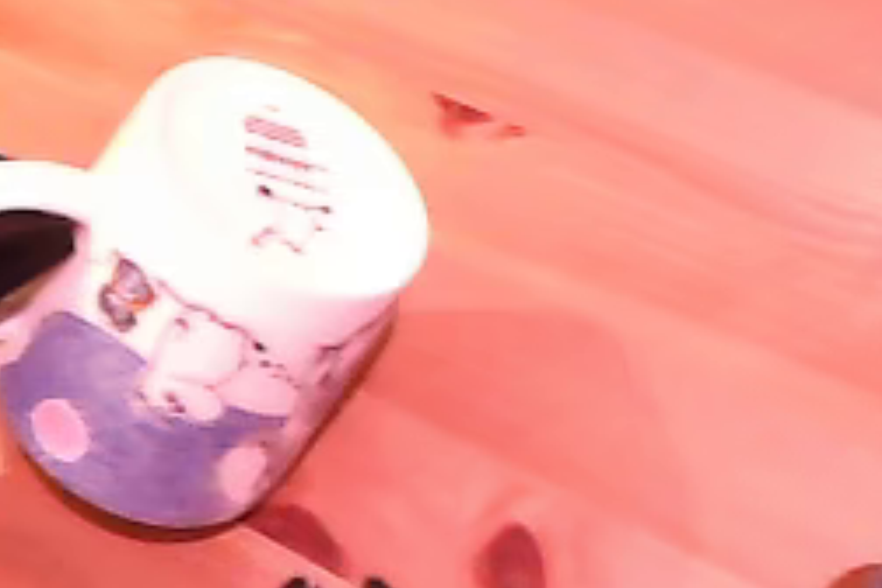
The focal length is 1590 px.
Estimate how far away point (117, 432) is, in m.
0.352
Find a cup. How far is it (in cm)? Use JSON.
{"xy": [253, 225], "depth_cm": 33.3}
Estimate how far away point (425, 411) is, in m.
0.411
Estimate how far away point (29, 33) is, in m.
0.490
